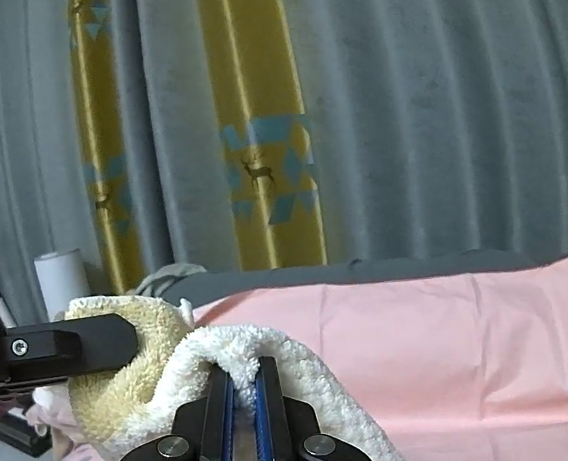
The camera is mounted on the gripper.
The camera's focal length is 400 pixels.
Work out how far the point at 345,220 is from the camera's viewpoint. about 103 centimeters
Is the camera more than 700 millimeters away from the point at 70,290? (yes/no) yes
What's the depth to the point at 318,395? about 12 centimeters
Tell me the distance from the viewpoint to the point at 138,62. about 101 centimeters
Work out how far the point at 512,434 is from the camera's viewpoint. about 43 centimeters
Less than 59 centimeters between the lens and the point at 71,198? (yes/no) no
